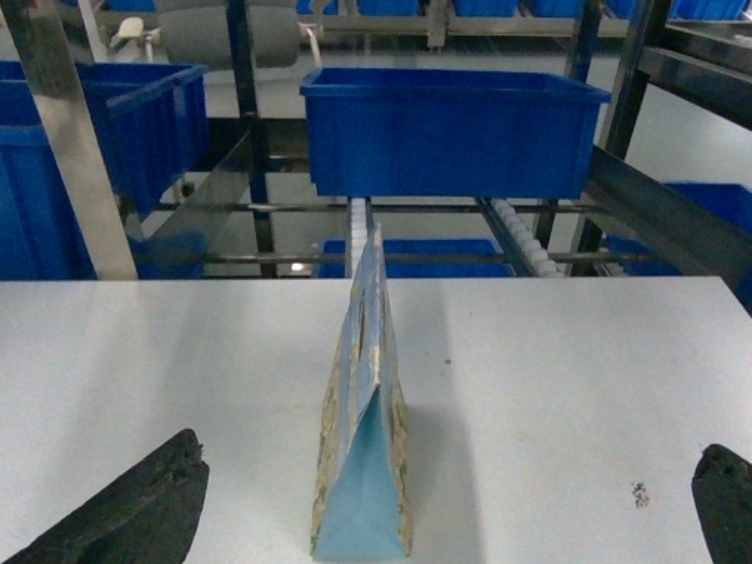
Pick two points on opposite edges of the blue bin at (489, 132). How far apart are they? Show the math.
Physical size ~ 43.3 cm
Edge pixels: (308, 131), (592, 134)
Apparent size = sqrt((592 - 308)**2 + (134 - 131)**2) = 284 px
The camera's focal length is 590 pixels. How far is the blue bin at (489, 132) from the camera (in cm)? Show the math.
Depth = focal length * physical size / apparent size = 590 * 43.3 / 284 = 90.0 cm
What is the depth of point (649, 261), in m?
0.852
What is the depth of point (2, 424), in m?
0.409
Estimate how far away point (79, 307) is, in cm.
50.2
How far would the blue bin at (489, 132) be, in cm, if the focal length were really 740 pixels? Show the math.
Depth = focal length * physical size / apparent size = 740 * 43.3 / 284 = 112.8 cm
